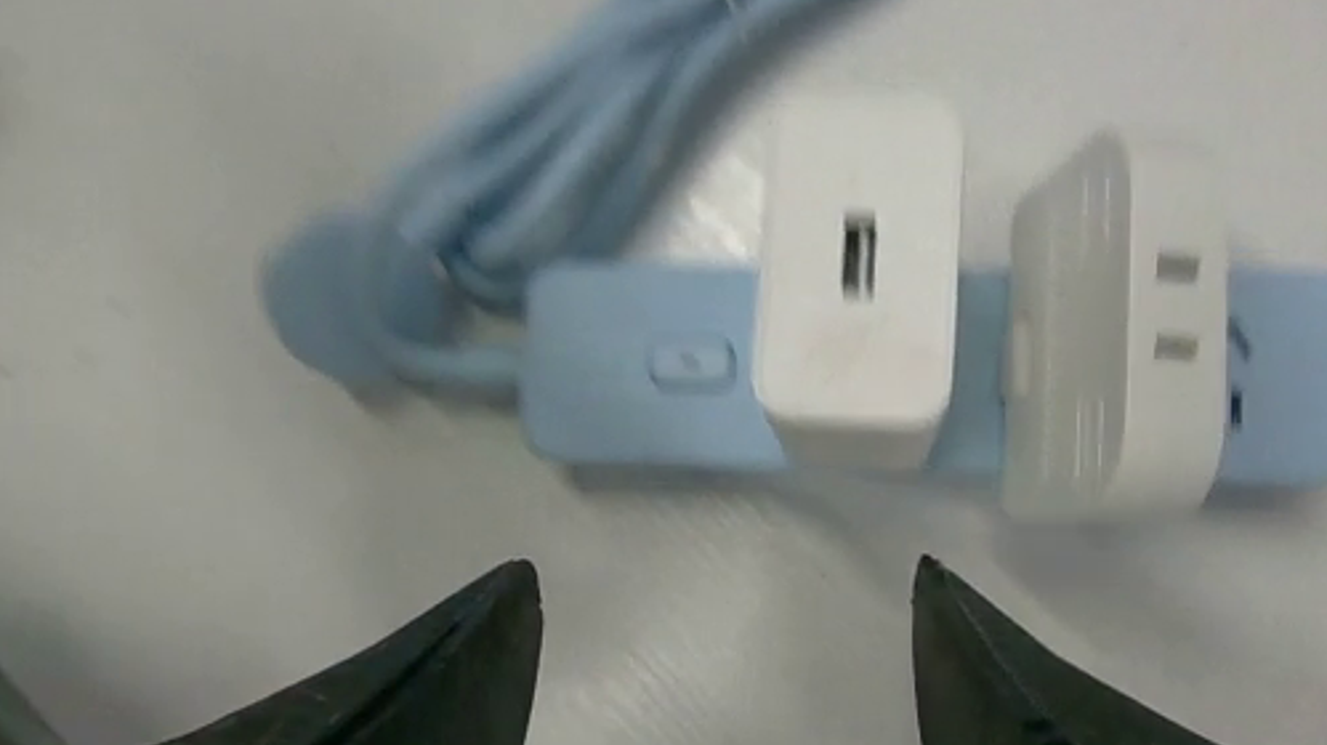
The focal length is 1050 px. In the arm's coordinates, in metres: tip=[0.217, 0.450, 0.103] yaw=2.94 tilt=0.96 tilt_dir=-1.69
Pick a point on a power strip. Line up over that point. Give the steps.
Power strip: pixel (639, 352)
Spot straight below the gripper: (787, 571)
Offset right in the image ~ -0.028 m
Offset up in the image ~ 0.046 m
Image right, in the arm's axes = (cos(yaw), sin(yaw)) = (cos(2.94), sin(2.94)) = (-0.980, 0.200)
Image up, in the arm's axes = (-sin(yaw), cos(yaw)) = (-0.200, -0.980)
Move = offset right * image right + offset up * image up = -0.028 * (-0.980, 0.200) + 0.046 * (-0.200, -0.980) = (0.018, -0.051) m
Goal = tip + move = (0.217, 0.450) + (0.018, -0.051) = (0.235, 0.399) m
Length of the move = sqrt(0.018**2 + (-0.051)**2) = 0.054 m
Lined up to begin with (within 0.02 m)? 0.054 >= 0.02, so no
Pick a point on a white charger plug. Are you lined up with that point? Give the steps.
White charger plug: pixel (862, 192)
Spot straight below the gripper: (787, 571)
Offset right in the image ~ 0.021 m
Offset up in the image ~ 0.058 m
Image right, in the arm's axes = (cos(yaw), sin(yaw)) = (cos(2.94), sin(2.94)) = (-0.980, 0.200)
Image up, in the arm's axes = (-sin(yaw), cos(yaw)) = (-0.200, -0.980)
Move = offset right * image right + offset up * image up = 0.021 * (-0.980, 0.200) + 0.058 * (-0.200, -0.980) = (-0.032, -0.053) m
Goal = tip + move = (0.217, 0.450) + (-0.032, -0.053) = (0.185, 0.397) m
Length of the move = sqrt((-0.032)**2 + (-0.053)**2) = 0.062 m
Lined up (within 0.02 m)? 0.062 >= 0.02, so no
